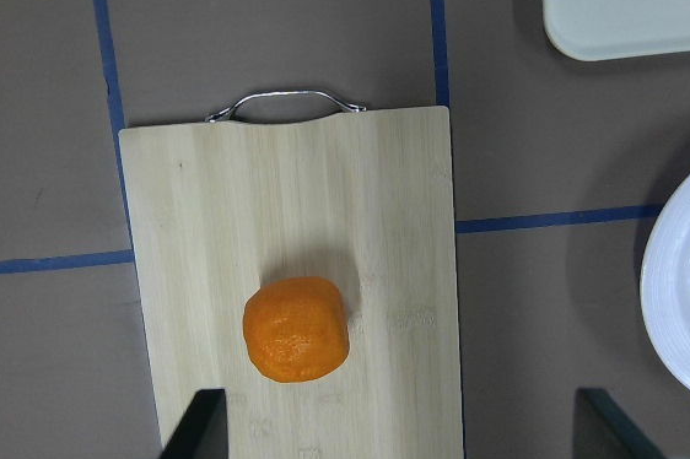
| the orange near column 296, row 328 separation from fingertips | 0.217 metres. |
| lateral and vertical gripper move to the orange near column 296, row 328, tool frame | 0.050 metres to the left, then 0.049 metres down. |
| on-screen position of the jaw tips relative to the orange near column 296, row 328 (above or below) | Below. |
